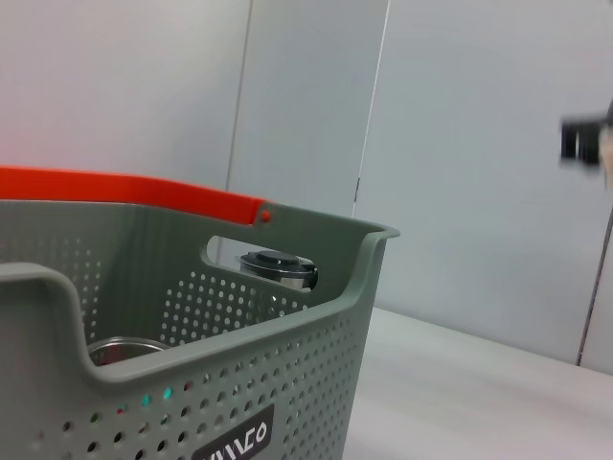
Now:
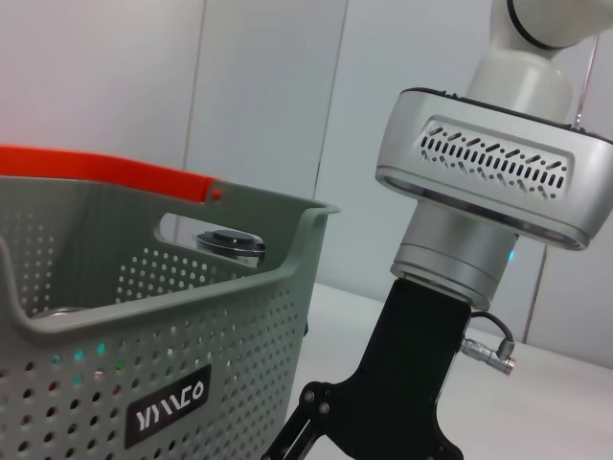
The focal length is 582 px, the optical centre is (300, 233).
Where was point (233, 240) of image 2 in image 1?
[277, 261]
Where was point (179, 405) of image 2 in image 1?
[243, 450]
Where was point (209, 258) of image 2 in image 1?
[257, 282]
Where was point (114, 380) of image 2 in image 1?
[179, 427]
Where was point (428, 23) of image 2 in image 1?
[471, 34]
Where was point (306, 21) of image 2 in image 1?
[346, 36]
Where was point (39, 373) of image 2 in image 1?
[105, 424]
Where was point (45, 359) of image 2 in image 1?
[111, 409]
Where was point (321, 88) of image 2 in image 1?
[360, 103]
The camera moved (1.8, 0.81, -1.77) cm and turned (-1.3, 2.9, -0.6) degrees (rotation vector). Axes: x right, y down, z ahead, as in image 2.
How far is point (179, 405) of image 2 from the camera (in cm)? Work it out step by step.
In image 1: (243, 450)
Lens distortion: small
Without the rotation = (243, 450) rotated by (1.3, -2.9, 0.6) degrees = (211, 436)
Disparity in x = 211 - 179 = 32 px
Pixels from centre = 211 - 300 = -89 px
Depth = (focal length * move right - pixels from centre * move ahead) / disparity = (582 * 1.8 - (-89) * (-1.77)) / 32 = (1047.6 - 157.53) / 32 = 890.07 / 32 = 27.8 cm
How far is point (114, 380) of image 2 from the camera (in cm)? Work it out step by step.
In image 1: (179, 427)
Lens distortion: small
Without the rotation = (179, 427) rotated by (1.3, -2.9, 0.6) degrees = (147, 413)
Disparity in x = 147 - 114 = 33 px
Pixels from centre = 147 - 300 = -153 px
Depth = (focal length * move right - pixels from centre * move ahead) / disparity = (582 * 1.8 - (-153) * (-1.77)) / 33 = (1047.6 - 270.81) / 33 = 776.79 / 33 = 23.5 cm
